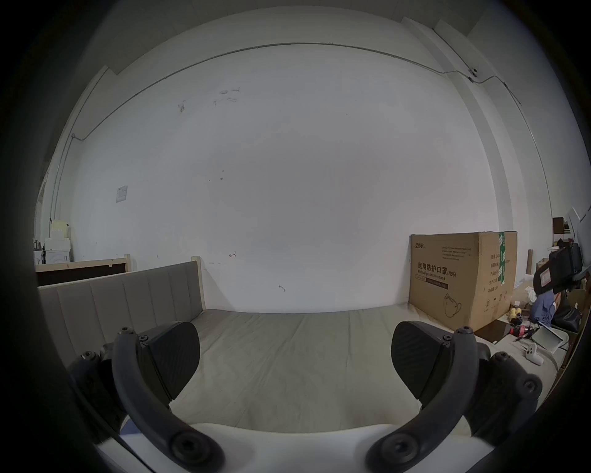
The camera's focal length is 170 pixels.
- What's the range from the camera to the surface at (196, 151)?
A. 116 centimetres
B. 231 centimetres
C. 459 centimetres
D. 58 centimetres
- A
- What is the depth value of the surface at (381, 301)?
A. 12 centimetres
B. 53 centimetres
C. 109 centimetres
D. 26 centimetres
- C
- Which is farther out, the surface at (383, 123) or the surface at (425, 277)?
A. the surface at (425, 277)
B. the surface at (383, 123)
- B
